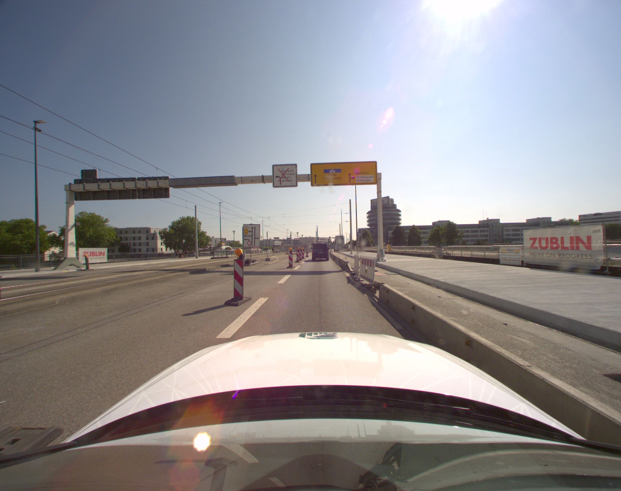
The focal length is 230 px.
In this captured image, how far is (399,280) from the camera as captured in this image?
10087mm

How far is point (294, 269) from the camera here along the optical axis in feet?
51.3

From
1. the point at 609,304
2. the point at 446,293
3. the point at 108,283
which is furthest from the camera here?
the point at 108,283

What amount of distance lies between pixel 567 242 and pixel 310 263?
15.6 meters

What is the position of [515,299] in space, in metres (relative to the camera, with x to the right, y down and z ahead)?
(4.76, 1.30, 5.52)

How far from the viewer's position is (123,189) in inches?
852

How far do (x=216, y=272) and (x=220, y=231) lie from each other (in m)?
42.6

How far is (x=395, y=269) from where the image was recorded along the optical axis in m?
14.0

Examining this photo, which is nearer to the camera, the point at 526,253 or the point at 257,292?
the point at 257,292

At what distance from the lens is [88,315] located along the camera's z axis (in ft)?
17.1

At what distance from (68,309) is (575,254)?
1736cm

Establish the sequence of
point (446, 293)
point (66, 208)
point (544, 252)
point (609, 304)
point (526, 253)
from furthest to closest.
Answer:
point (66, 208) → point (526, 253) → point (544, 252) → point (446, 293) → point (609, 304)

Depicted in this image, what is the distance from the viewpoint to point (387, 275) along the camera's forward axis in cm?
1190

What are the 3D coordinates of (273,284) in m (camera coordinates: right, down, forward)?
(-1.68, 1.61, 9.49)

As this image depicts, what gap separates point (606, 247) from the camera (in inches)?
1386

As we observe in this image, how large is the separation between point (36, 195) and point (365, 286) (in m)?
27.4

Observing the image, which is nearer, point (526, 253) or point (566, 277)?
point (566, 277)

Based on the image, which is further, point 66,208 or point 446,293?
point 66,208

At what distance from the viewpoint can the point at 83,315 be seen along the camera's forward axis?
5.25m

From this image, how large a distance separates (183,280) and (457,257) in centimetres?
1872

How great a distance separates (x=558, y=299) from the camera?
5398 mm

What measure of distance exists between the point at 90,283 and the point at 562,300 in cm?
1516

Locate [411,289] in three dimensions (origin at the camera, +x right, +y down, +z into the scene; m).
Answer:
(3.29, 1.53, 7.89)
